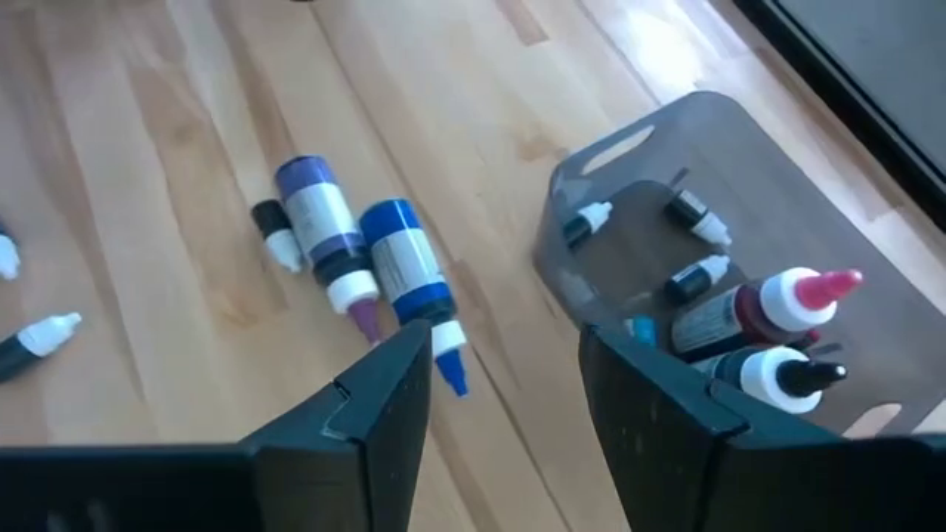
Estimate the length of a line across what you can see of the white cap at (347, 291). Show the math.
True size ≈ 2.7 cm
Edge pixels: (330, 300), (374, 280)
Apparent size = √((374 - 330)² + (300 - 280)²) = 48 px
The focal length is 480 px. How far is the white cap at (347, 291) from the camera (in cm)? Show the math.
Depth = focal length · true size / apparent size = 480 · 2.7 / 48 = 27.0 cm
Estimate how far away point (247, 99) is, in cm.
34.4
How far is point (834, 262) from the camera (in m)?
0.279
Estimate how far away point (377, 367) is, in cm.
8.0
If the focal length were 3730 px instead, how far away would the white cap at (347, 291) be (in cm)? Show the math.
Depth = focal length · true size / apparent size = 3730 · 2.7 / 48 = 209.8 cm
